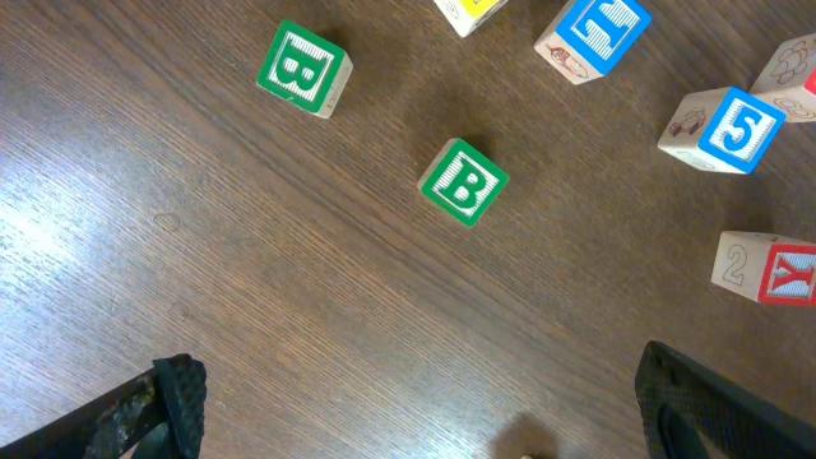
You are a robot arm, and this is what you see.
The Euclidean distance from the gripper fingertips to the pale block at (x=766, y=262) is 20.1 cm.
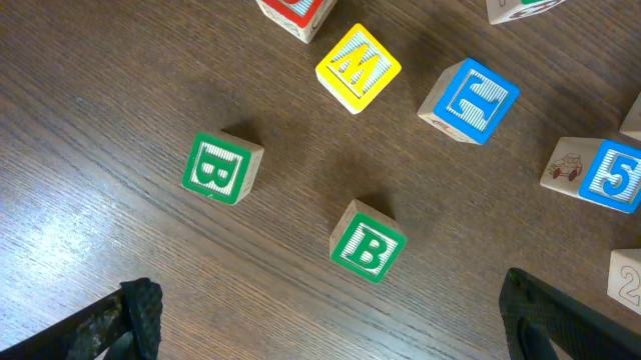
The Euclidean distance from the gripper fingertips to the pale block at (x=624, y=279) is 19.9 cm.
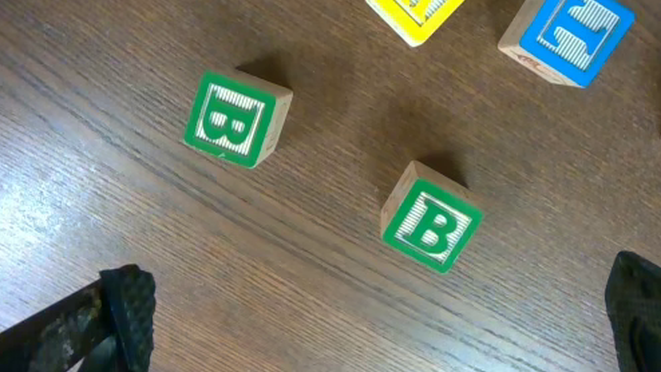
The Euclidean distance from the gripper fingertips to the green block at (x=240, y=109) is 9.4 cm.
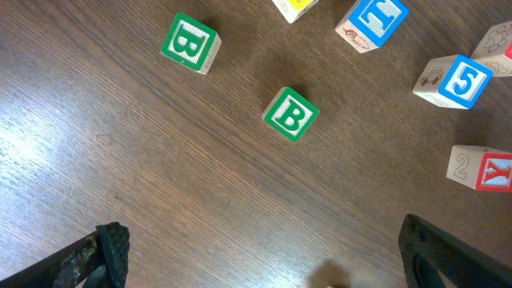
The Euclidean distance from the gripper fingertips to the pale block at (x=478, y=164) is 20.1 cm.
